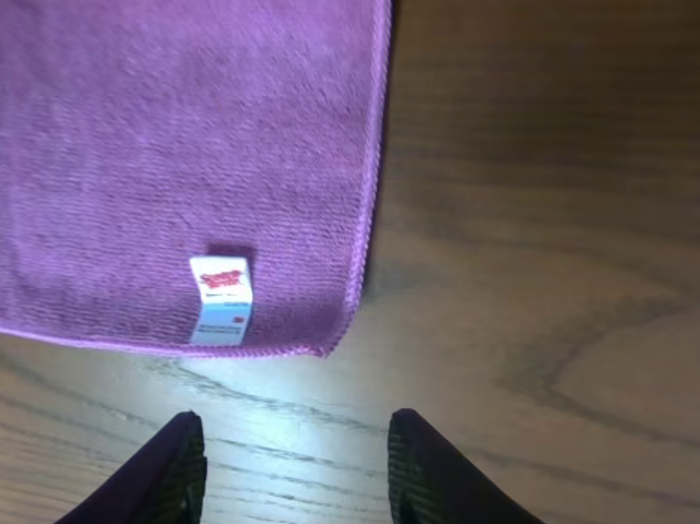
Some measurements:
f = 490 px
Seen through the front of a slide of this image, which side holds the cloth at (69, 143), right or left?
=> left
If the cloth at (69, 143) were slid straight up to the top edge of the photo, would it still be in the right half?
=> no
